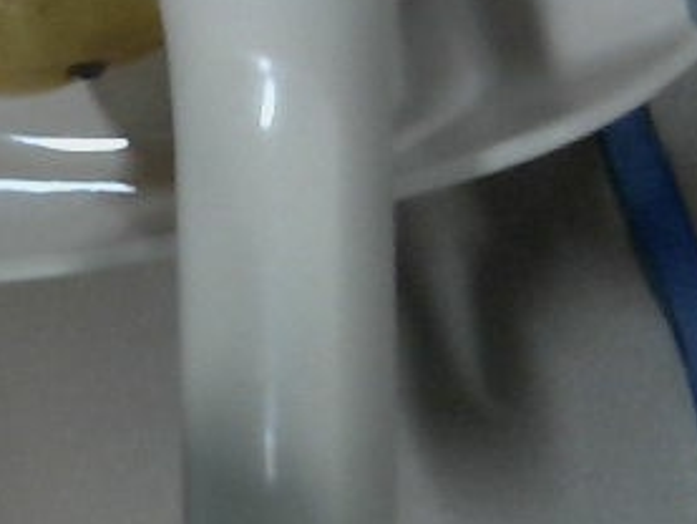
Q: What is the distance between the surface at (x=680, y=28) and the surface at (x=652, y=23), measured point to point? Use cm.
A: 0.4
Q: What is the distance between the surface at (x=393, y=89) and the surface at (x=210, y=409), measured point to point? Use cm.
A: 3.9
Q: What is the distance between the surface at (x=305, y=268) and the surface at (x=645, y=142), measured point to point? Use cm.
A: 8.0
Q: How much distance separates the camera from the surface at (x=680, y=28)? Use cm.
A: 17.3
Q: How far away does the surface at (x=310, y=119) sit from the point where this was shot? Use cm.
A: 11.8
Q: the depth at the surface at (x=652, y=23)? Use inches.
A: 6.8
